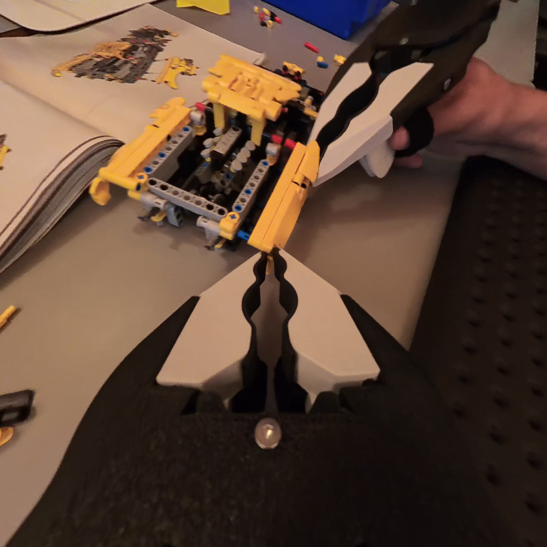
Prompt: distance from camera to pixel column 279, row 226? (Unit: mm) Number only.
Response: 149

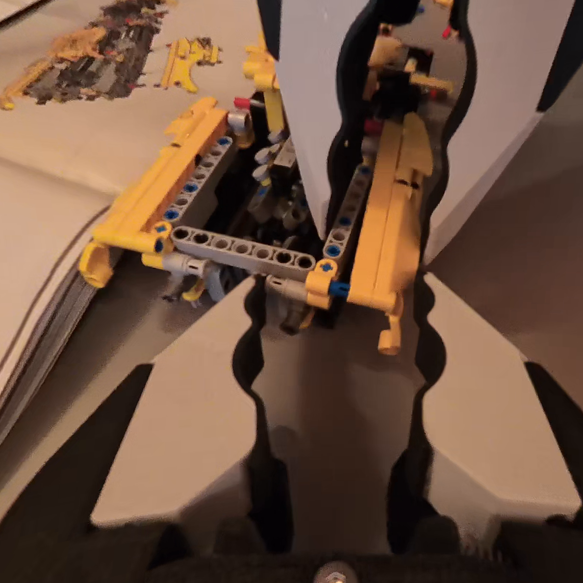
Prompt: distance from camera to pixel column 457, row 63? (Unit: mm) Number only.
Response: 309

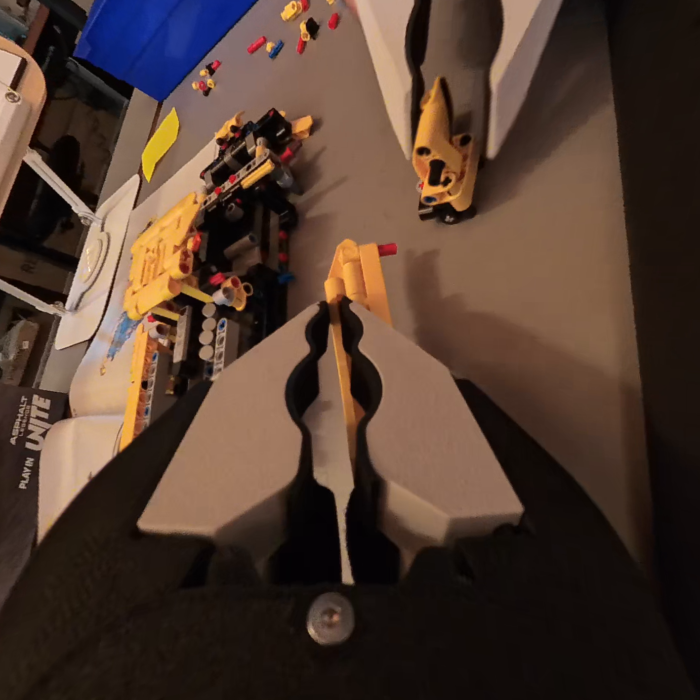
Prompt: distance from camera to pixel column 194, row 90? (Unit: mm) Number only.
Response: 457

